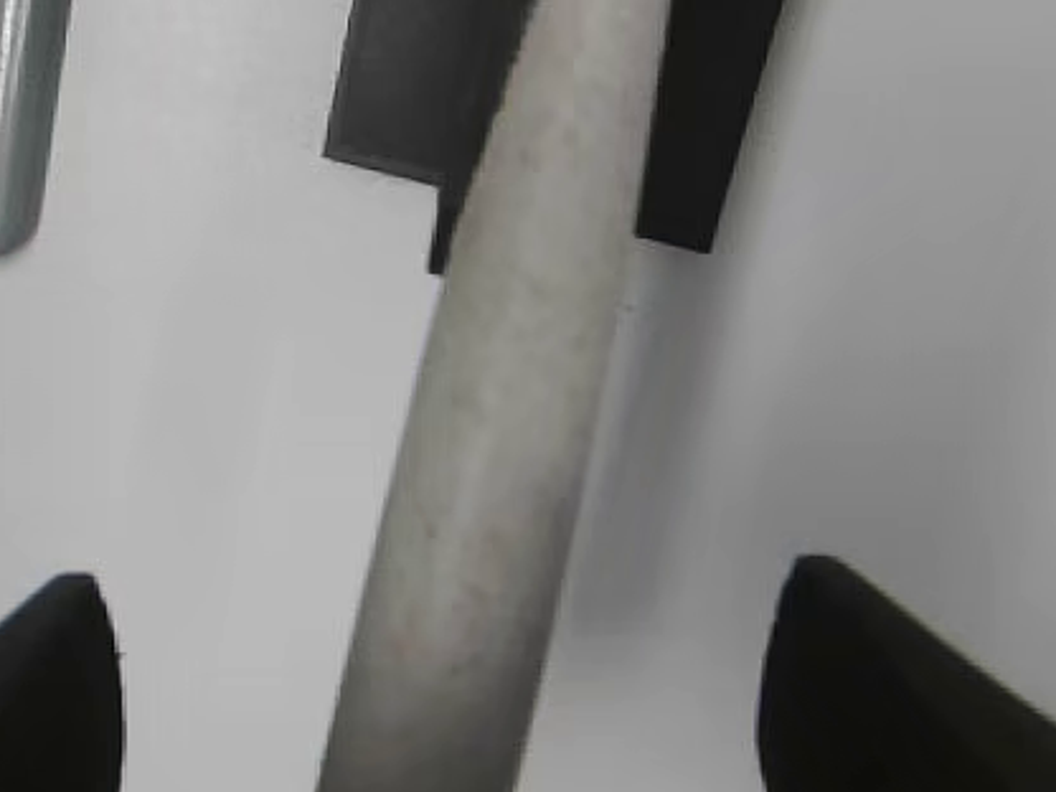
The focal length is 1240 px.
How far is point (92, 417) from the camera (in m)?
0.263
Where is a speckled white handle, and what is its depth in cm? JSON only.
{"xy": [503, 460], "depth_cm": 10.9}
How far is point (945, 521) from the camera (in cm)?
25.8
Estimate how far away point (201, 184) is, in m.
0.249
